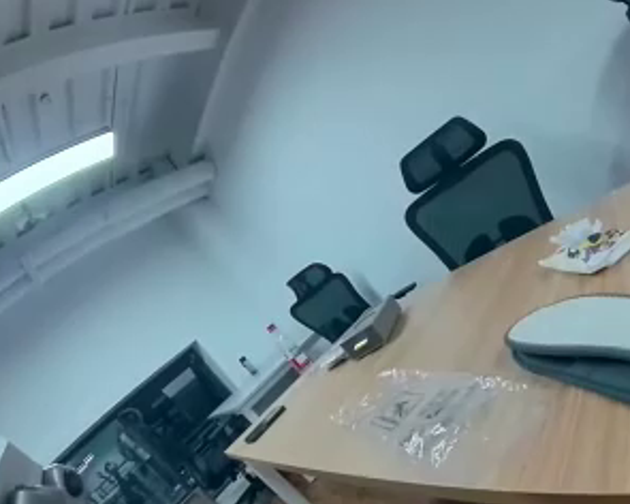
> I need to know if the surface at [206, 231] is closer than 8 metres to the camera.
Yes
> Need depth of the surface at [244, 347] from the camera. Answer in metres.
~2.98 metres
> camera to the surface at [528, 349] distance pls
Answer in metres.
~0.29 metres
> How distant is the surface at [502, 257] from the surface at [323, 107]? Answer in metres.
~1.62 metres
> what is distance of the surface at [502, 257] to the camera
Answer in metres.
~0.77 metres
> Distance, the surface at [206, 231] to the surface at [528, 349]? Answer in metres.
~3.22 metres
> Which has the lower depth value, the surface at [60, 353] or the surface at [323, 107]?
The surface at [323, 107]
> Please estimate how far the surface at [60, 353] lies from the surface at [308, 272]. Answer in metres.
~2.32 metres
